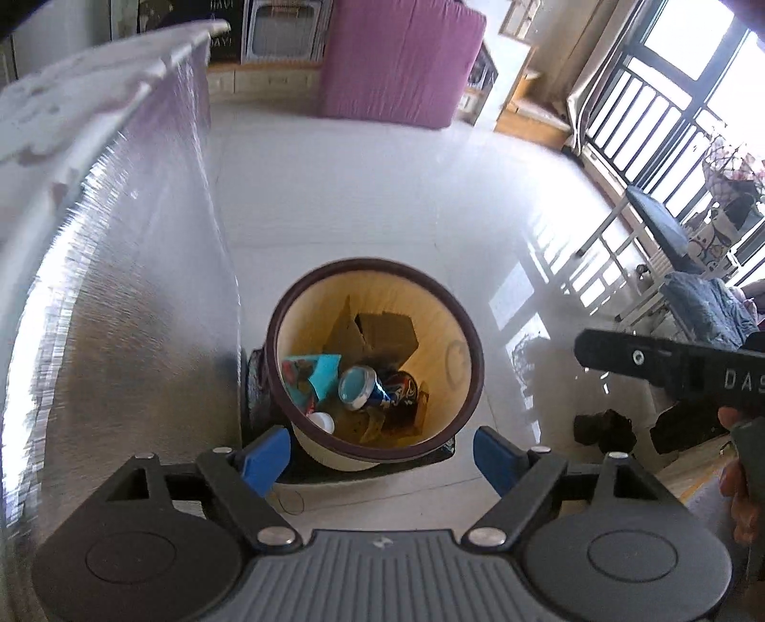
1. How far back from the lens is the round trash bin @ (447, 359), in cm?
46.3 centimeters or so.
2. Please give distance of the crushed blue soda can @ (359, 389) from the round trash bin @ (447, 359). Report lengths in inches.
Estimated: 4.9 inches.
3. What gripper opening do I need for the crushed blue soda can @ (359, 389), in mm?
Looks like 53 millimeters.
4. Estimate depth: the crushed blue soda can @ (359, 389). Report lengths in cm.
It's roughly 42.6 centimeters from the lens.
